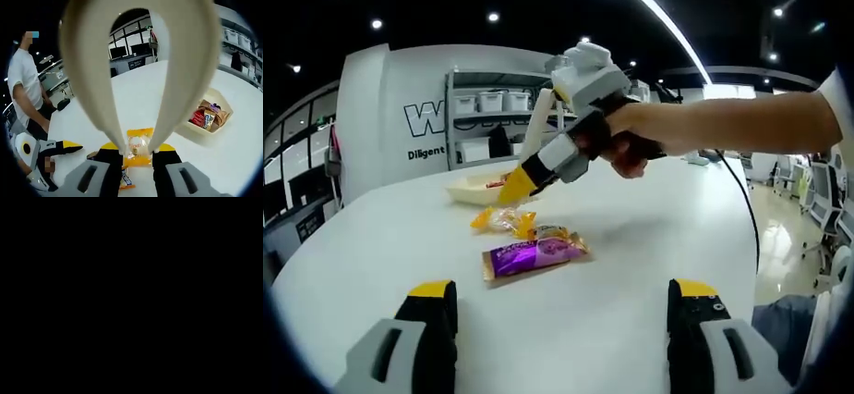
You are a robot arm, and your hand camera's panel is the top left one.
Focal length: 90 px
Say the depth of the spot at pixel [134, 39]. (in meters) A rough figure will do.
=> 3.08
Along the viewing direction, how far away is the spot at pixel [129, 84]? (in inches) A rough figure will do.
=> 16
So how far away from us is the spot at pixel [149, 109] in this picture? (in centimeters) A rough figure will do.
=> 23
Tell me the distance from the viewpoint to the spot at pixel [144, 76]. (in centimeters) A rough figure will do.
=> 47
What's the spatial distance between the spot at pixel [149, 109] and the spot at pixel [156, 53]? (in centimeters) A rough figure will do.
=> 254
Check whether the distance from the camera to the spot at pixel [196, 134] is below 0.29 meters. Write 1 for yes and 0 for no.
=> 1
